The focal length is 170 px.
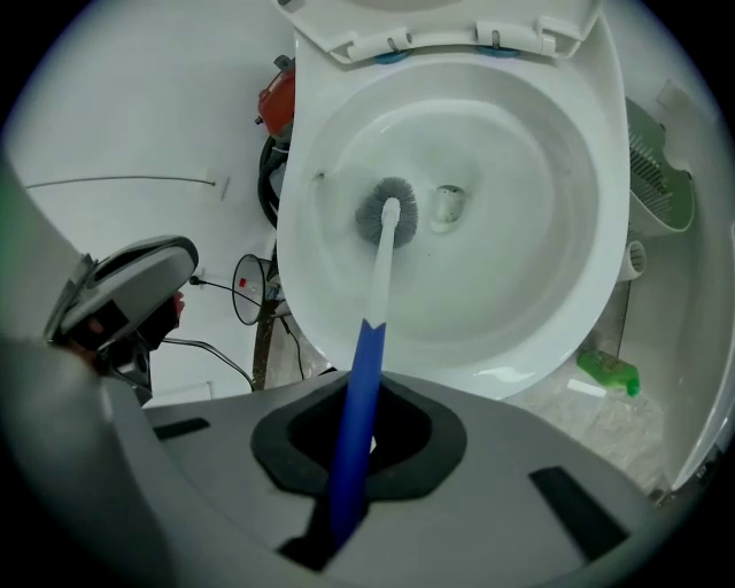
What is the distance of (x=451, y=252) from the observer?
261 mm

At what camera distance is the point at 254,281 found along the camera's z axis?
0.596 m

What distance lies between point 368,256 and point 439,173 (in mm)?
237

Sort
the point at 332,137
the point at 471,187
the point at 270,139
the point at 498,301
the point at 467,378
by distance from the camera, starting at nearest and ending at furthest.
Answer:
the point at 467,378 < the point at 498,301 < the point at 332,137 < the point at 471,187 < the point at 270,139

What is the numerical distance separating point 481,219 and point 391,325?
0.225 meters

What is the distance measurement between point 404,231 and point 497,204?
0.153 meters

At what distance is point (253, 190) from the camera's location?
0.549 meters

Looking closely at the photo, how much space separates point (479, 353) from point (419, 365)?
2.00 inches

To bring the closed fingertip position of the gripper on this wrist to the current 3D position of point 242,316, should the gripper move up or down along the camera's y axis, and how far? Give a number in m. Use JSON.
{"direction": "down", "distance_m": 0.047}

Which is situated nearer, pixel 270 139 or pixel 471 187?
pixel 471 187

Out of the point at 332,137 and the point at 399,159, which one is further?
the point at 399,159

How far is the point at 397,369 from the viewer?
141 mm

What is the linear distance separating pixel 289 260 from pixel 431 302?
191 mm

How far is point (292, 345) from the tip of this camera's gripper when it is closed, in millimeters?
803

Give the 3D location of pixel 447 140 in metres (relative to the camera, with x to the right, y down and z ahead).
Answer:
(0.131, -0.246, 0.219)

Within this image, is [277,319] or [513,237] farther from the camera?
[277,319]

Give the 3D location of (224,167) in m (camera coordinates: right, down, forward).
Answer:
(-0.498, -0.428, 0.426)

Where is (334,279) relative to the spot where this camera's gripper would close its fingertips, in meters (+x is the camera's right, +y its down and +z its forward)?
(-0.039, -0.068, 0.134)

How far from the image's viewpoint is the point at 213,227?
0.479m

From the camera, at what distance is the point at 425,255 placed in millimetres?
277

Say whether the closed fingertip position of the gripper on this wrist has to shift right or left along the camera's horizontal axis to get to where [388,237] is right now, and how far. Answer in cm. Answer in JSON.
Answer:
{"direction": "right", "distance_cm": 2.9}

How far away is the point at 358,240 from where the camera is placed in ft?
0.865

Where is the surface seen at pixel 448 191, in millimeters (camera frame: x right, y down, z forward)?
(183, -224, 343)

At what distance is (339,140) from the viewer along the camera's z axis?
21.9 cm

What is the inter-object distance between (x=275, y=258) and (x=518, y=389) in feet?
2.833

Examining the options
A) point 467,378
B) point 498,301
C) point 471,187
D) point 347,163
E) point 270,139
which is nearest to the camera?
point 467,378

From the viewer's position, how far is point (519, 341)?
0.101m
